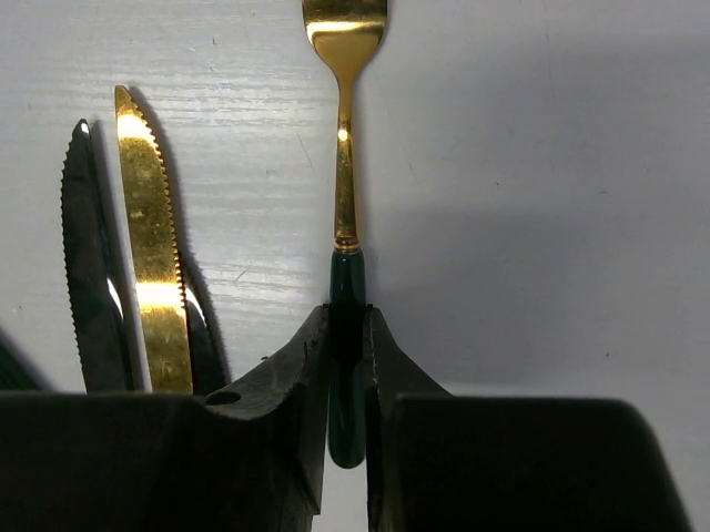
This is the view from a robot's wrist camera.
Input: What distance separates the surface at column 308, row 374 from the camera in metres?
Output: 0.088 meters
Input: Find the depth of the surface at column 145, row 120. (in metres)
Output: 0.129 meters
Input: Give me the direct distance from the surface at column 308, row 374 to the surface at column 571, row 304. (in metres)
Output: 0.099 meters
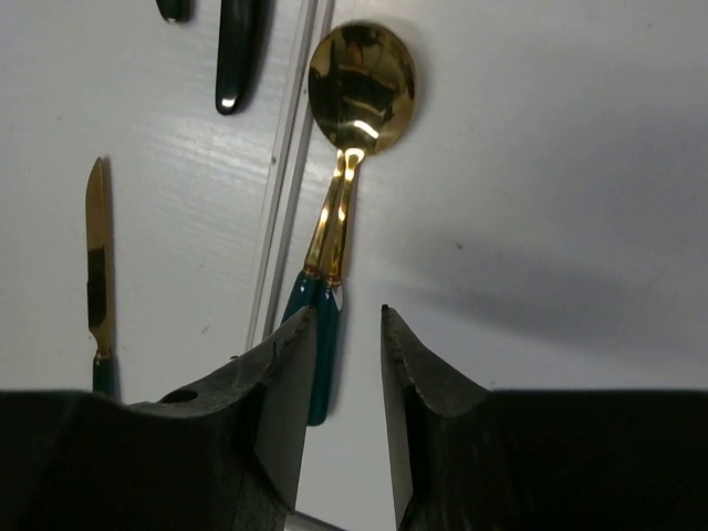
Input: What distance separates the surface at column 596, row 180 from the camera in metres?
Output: 0.157 meters
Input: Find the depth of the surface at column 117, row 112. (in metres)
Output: 0.190 meters
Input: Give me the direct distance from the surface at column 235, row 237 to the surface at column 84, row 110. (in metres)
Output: 0.088 meters
